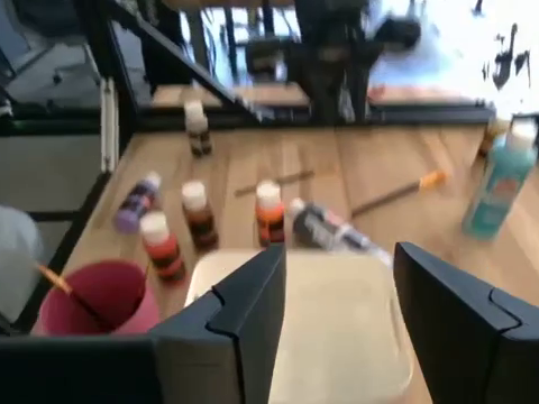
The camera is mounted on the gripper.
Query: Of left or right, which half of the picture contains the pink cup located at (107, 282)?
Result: left
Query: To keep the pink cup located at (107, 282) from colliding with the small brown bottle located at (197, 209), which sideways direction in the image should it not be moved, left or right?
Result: right
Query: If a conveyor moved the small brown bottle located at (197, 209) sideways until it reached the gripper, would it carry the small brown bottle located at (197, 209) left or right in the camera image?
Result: right
